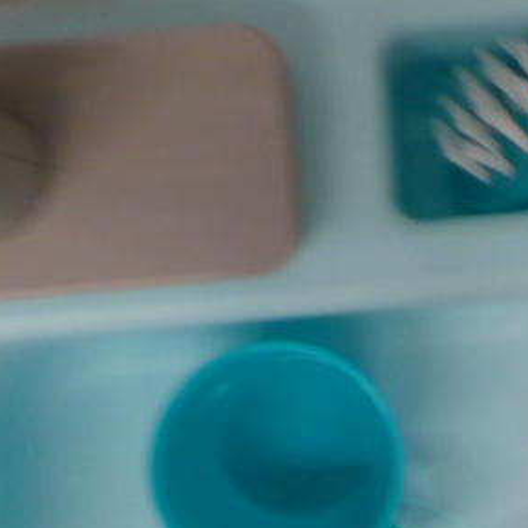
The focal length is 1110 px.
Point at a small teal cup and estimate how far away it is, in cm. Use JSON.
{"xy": [278, 448], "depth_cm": 29.4}
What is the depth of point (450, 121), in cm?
24.4
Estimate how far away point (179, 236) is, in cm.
21.5
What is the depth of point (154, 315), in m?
0.23
